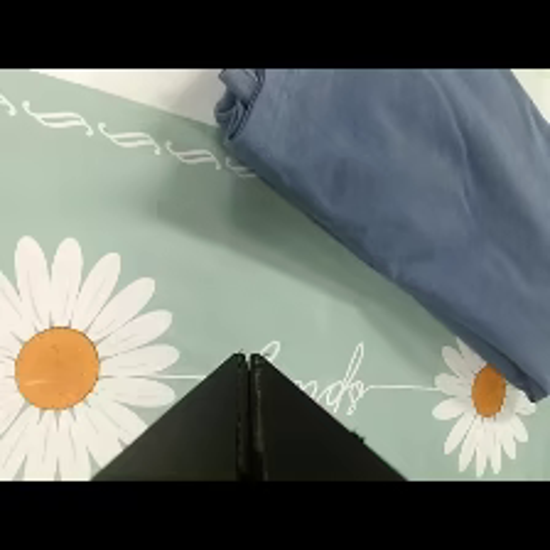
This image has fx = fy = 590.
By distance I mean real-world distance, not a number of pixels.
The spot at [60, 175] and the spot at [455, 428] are 12.5in apart.
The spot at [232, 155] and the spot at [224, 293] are 3.0in apart.
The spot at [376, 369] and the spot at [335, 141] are 5.9in apart.
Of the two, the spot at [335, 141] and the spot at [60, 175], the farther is the spot at [335, 141].
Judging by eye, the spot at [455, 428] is 16.7in from the camera.
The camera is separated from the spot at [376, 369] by 15.1in.
